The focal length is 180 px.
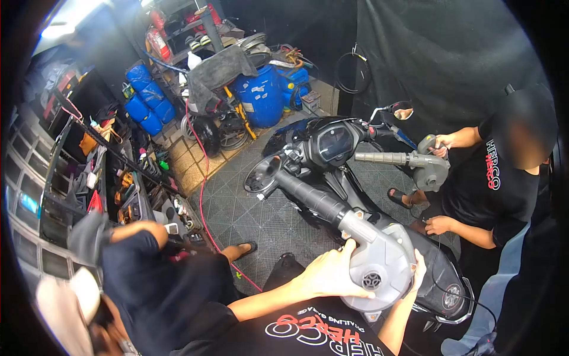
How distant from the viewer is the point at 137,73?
4.984 ft

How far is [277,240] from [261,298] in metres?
1.227

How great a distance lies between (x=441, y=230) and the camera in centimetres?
54.4

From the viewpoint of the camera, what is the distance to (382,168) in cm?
166.0

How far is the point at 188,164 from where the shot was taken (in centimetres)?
198.5

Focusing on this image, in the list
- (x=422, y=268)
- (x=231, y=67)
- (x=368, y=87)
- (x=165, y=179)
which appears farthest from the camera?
(x=165, y=179)

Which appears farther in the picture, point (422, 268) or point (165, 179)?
point (165, 179)

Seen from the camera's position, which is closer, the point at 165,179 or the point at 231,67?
the point at 231,67

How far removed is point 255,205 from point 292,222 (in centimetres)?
38.4

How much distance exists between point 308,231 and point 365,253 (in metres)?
1.254

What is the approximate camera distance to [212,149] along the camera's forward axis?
1.828 meters

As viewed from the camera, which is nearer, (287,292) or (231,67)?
(287,292)

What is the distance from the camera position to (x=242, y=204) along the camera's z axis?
1663 millimetres

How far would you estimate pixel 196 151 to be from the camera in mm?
2126

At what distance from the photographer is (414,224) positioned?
1.028 metres

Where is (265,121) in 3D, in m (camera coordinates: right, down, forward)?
(-0.220, -0.596, 1.959)

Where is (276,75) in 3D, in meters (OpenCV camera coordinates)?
(-0.087, -0.984, 1.611)

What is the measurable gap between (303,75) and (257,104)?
24.00 inches

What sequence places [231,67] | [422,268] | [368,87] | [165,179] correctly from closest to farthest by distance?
1. [422,268]
2. [231,67]
3. [368,87]
4. [165,179]

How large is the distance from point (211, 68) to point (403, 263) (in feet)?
4.829

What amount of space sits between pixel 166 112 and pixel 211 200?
5.832 feet

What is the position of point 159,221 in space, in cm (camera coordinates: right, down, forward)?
(-100.8, 37.0, 117.1)

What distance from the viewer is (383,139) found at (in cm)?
162.6
